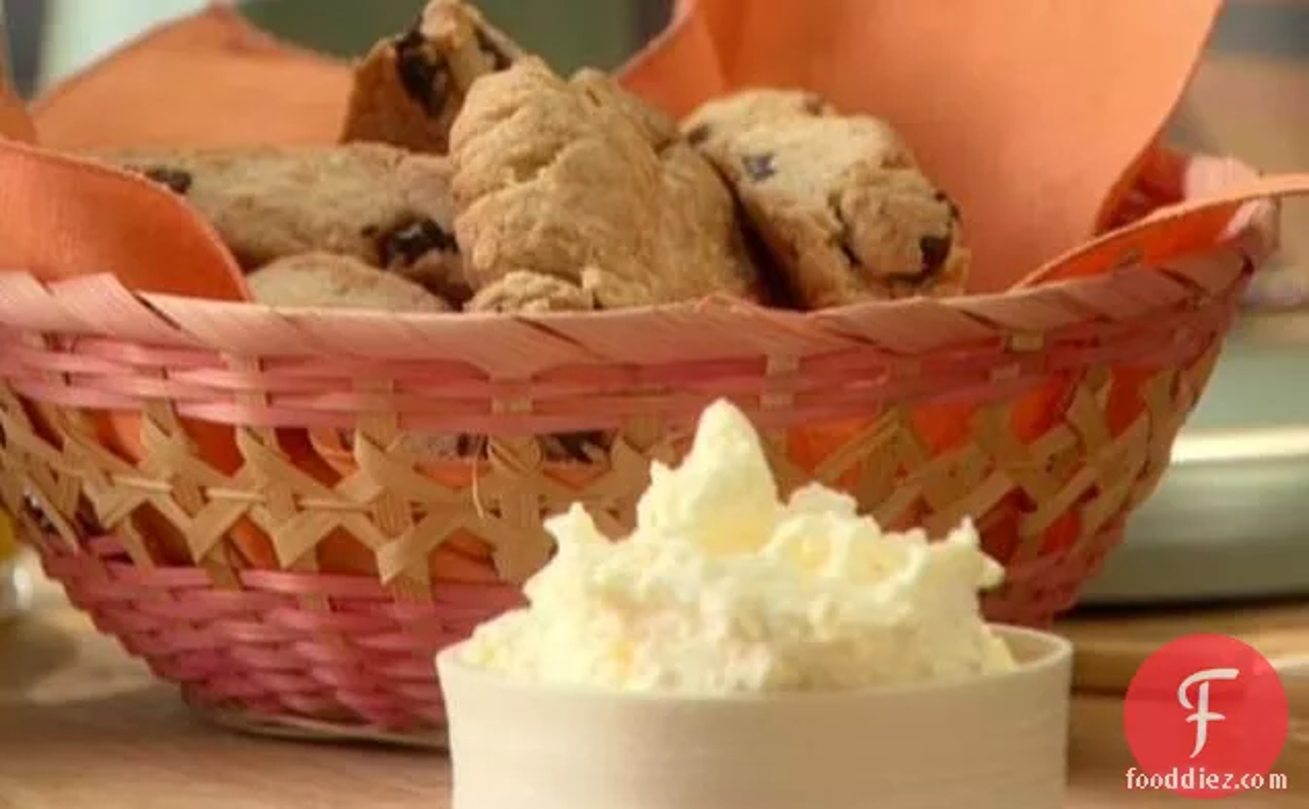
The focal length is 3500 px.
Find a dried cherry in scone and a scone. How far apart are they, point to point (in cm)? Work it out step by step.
Dried cherry in scone: pixel (414, 241), depth ~ 70.1 cm
Scone: pixel (320, 206), depth ~ 70.6 cm
Gap across the image ~ 2.1 cm
Depth gap = 70.6 - 70.1 = 0.5 cm
Distance = sqrt(gap across the image**2 + depth gap**2) = sqrt(2.1**2 + 0.5**2) = 2.2 cm
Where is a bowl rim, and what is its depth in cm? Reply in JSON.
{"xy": [647, 698], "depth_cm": 49.7}
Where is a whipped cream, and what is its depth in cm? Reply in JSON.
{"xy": [746, 591], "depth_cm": 49.5}
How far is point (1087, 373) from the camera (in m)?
0.66
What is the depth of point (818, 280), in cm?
69.3
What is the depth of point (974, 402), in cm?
64.0
